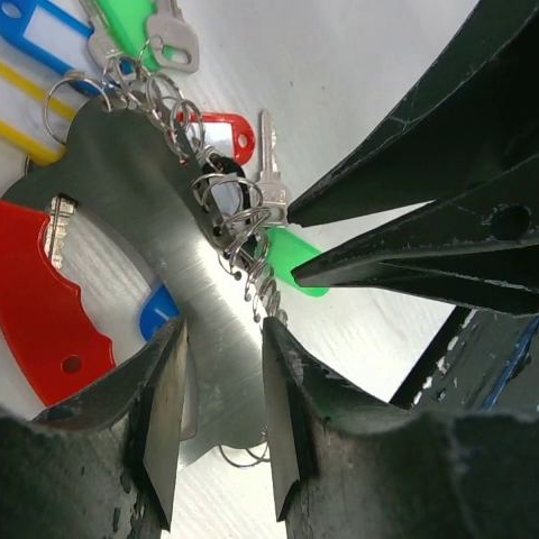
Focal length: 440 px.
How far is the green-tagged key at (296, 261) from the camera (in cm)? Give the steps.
True size ~ 2.2 cm
Endpoints: (284, 281), (308, 243)
Size in the image = sqrt((308 - 284)**2 + (281 - 243)**2) = 45 px
Distance = focal length * true size / size in the image = 440 * 2.2 / 45 = 21.5 cm
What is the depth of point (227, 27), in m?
0.186
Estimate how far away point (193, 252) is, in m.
0.168
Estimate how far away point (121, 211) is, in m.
0.156
